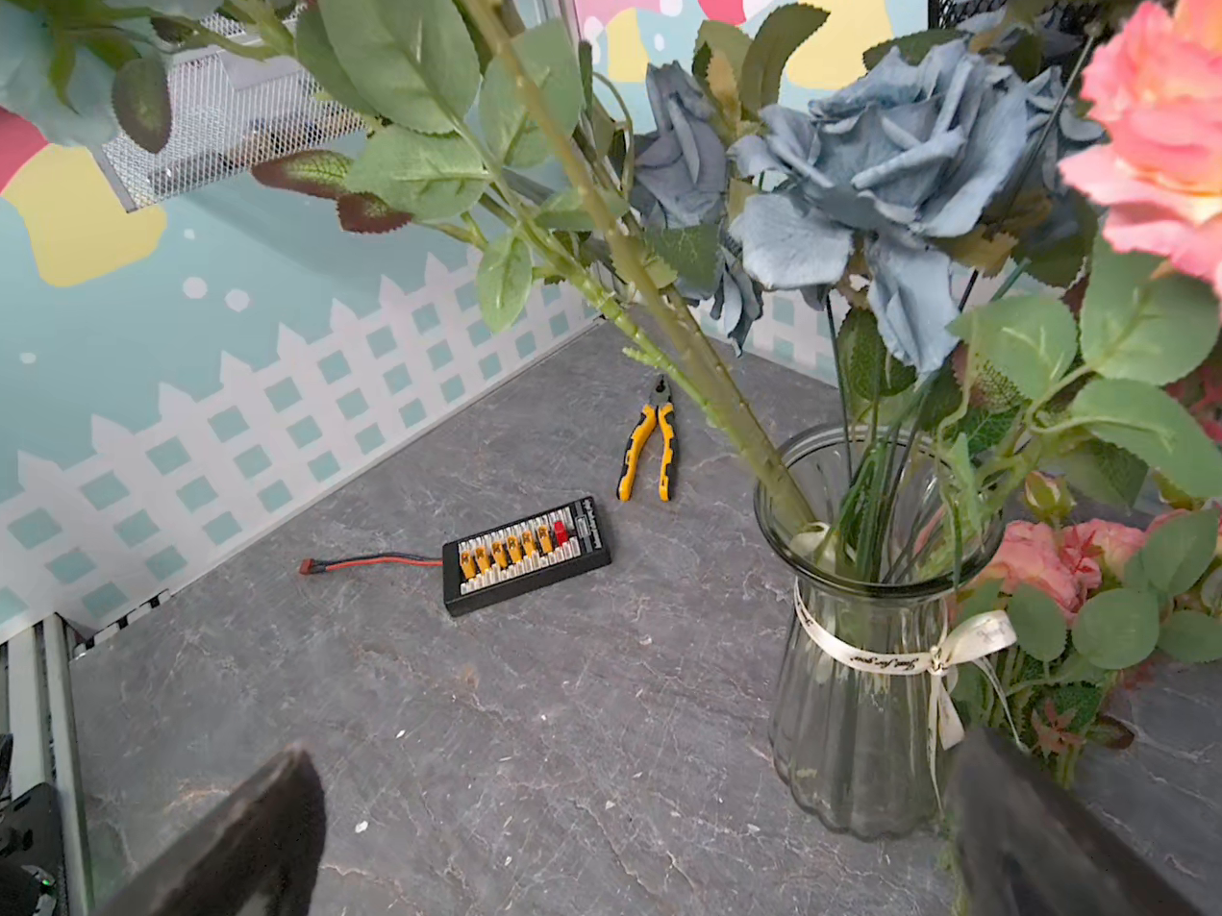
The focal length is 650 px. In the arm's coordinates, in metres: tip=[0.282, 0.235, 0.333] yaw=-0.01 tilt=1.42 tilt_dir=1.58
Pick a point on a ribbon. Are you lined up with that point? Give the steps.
Ribbon: pixel (988, 632)
Where the gripper would land if lowered straight down: below the picture
Offset right in the picture ≈ 0.127 m
Offset up in the picture ≈ 0.124 m
Picture right, in the arm's axes = (cos(yaw), sin(yaw)) = (cos(-0.01), sin(-0.01)) = (1.000, -0.010)
Picture up, in the arm's axes = (-sin(yaw), cos(yaw)) = (0.010, 1.000)
Move = offset right * picture right + offset up * picture up = 0.127 * (1.000, -0.010) + 0.124 * (0.010, 1.000) = (0.128, 0.123) m
New position = tip + move = (0.282, 0.235) + (0.128, 0.123) = (0.410, 0.358) m
Distance to move = sqrt(0.128^2 + 0.123^2) = 0.178 m
Lined up (within 0.02 m)? 0.178 >= 0.02, so no
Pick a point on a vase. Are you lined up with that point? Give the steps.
Vase: pixel (860, 760)
Where the gripper would land if lowered straight down: below the picture
Offset right in the picture ≈ 0.083 m
Offset up in the picture ≈ 0.133 m
Picture right, in the arm's axes = (cos(yaw), sin(yaw)) = (cos(-0.01), sin(-0.01)) = (1.000, -0.010)
Picture up, in the arm's axes = (-sin(yaw), cos(yaw)) = (0.010, 1.000)
Move = offset right * picture right + offset up * picture up = 0.083 * (1.000, -0.010) + 0.133 * (0.010, 1.000) = (0.084, 0.132) m
New position = tip + move = (0.282, 0.235) + (0.084, 0.132) = (0.366, 0.367) m
Distance to move = sqrt(0.084^2 + 0.132^2) = 0.156 m
Lined up (within 0.02 m)? 0.156 >= 0.02, so no
